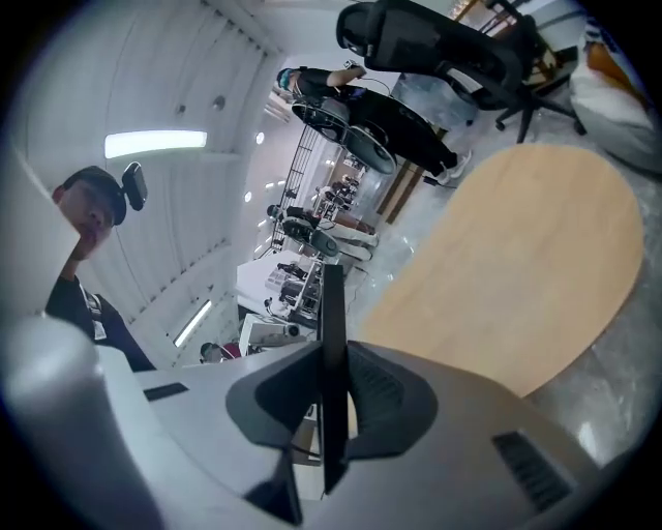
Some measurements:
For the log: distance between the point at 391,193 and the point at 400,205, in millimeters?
Approx. 351 mm.
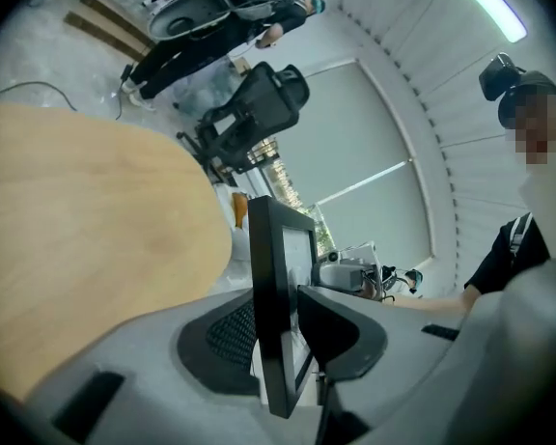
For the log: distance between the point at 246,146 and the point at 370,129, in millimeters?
Approx. 1911 mm.
